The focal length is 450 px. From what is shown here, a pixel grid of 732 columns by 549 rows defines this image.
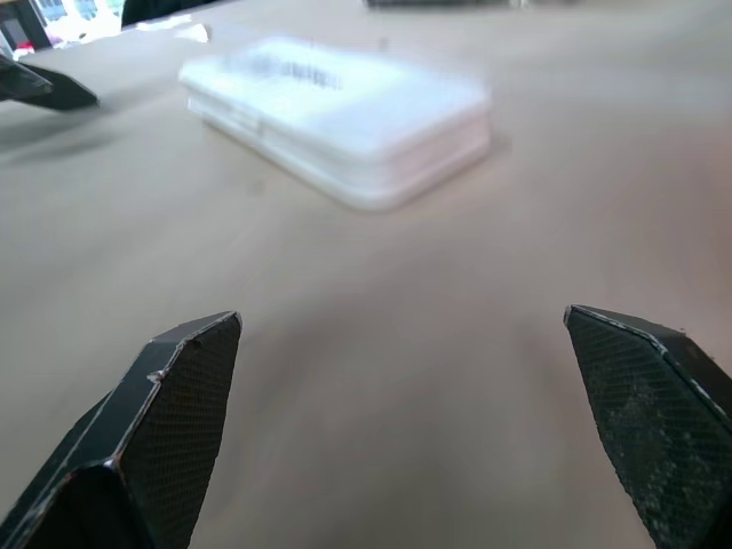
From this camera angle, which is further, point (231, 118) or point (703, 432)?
point (231, 118)

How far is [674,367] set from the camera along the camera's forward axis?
0.066 meters

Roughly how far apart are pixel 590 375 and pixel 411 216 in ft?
0.333

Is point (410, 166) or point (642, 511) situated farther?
point (410, 166)

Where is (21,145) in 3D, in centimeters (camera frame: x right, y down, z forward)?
(-22.3, -8.4, 29.3)

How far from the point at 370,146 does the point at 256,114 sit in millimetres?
76

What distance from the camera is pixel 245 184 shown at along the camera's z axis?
21.6 cm

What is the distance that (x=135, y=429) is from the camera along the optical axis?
60 millimetres

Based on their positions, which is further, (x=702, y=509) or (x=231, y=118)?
(x=231, y=118)

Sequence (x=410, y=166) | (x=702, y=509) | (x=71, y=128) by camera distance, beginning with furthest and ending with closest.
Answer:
(x=71, y=128), (x=410, y=166), (x=702, y=509)

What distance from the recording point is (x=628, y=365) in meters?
0.076

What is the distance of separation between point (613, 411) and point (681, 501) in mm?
17

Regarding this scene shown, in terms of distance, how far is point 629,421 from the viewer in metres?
0.077

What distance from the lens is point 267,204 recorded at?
0.200 m

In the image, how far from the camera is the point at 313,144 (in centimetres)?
18.4

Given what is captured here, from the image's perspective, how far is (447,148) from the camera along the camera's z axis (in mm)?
185

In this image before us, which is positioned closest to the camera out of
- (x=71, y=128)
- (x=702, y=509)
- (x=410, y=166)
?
(x=702, y=509)

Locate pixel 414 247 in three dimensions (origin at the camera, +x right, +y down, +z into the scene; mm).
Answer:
(20, -10, 163)

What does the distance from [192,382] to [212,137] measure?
224mm

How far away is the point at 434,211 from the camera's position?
179mm

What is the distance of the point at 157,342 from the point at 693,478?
8.5 centimetres

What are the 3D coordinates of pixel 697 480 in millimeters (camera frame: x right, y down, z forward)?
(48, 29, 64)
